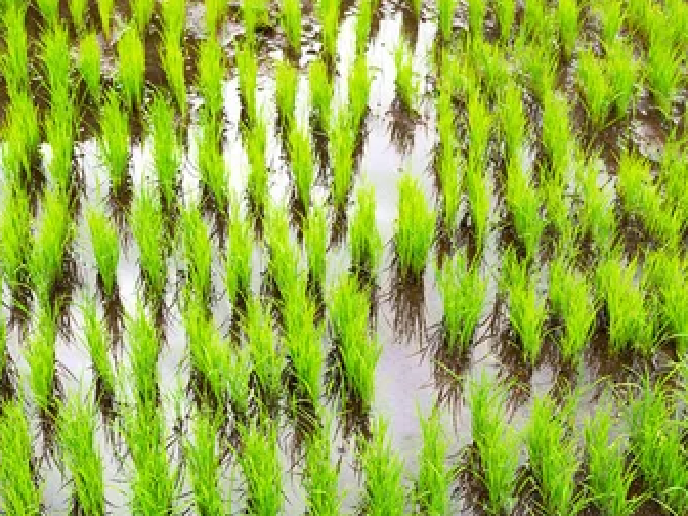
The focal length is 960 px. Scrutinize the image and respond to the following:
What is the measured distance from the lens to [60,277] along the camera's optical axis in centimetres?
251

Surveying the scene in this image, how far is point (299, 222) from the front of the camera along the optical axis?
2.79m

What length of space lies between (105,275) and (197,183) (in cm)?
49

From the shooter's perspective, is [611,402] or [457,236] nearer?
[611,402]

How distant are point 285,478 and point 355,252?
0.74 m

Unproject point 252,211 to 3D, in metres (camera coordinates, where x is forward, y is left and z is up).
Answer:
(2.77, 0.26, 0.13)

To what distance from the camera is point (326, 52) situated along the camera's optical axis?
11.4 feet

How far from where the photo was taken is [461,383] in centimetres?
233

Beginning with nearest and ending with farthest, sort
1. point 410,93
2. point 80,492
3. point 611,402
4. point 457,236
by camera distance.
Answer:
1. point 80,492
2. point 611,402
3. point 457,236
4. point 410,93

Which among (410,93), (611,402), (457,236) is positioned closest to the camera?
(611,402)

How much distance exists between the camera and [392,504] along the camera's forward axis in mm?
1917

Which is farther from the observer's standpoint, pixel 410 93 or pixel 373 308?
pixel 410 93

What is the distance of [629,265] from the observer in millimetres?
2560

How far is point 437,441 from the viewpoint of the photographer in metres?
2.06

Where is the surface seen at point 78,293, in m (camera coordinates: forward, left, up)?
(2.49, 0.70, -0.09)

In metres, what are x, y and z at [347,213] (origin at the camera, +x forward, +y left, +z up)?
(2.80, -0.01, 0.13)

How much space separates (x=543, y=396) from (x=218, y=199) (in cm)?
109

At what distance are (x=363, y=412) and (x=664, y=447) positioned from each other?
0.65m

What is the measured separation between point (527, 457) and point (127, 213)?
4.32ft

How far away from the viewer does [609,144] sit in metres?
3.12

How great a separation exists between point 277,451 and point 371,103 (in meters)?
1.52

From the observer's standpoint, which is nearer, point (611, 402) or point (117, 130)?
point (611, 402)

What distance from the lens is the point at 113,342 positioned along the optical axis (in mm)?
2383
